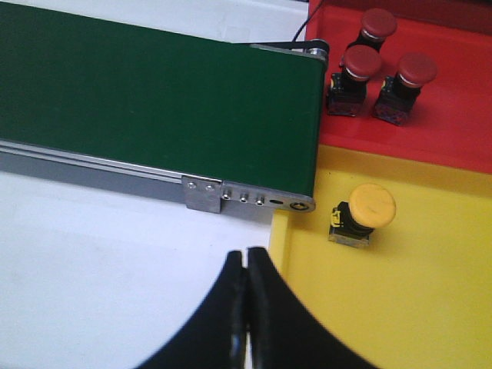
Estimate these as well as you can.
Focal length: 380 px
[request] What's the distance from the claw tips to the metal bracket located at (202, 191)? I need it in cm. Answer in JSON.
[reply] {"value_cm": 21.6}
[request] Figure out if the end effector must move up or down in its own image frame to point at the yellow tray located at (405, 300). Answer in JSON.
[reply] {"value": "down"}
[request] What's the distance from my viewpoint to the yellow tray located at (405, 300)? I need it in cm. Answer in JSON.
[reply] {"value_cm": 34.4}
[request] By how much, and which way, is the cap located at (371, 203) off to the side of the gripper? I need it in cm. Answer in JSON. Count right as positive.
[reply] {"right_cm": 9.8}
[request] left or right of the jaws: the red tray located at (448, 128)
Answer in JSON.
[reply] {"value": "right"}
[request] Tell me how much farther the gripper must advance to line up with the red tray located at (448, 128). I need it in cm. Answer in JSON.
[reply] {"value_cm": 32.8}
